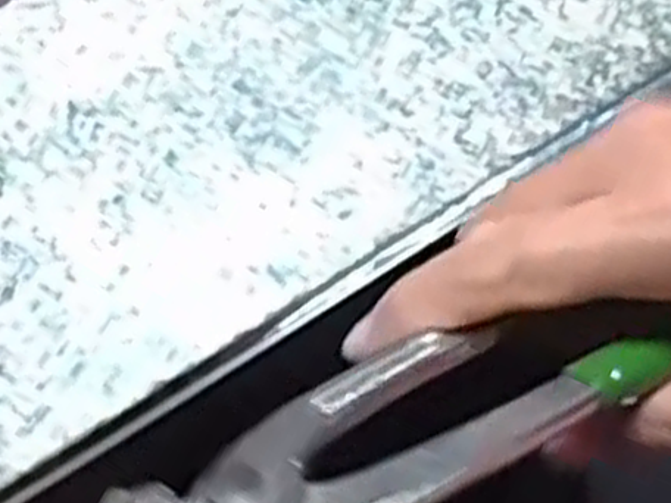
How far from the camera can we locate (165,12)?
398mm

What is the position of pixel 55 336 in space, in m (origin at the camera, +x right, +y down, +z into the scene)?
(-0.084, 0.025, 0.337)

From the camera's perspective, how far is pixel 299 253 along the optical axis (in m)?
0.36

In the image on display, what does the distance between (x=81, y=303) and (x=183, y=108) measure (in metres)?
0.08

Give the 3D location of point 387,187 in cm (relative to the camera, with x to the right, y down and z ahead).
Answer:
(1.7, -2.1, 37.0)

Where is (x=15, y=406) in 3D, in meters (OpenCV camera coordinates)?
(-0.092, 0.044, 0.326)

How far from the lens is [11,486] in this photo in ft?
1.03

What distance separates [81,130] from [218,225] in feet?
0.20

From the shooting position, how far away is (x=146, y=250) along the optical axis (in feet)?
1.15

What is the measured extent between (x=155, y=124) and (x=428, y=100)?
9.4cm

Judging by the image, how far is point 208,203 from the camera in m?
0.36

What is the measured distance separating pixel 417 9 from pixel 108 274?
0.15 m

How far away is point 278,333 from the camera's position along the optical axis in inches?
13.60

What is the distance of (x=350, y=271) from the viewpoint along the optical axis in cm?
35.5

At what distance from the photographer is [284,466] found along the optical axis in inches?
8.68

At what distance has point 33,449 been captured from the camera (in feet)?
1.05
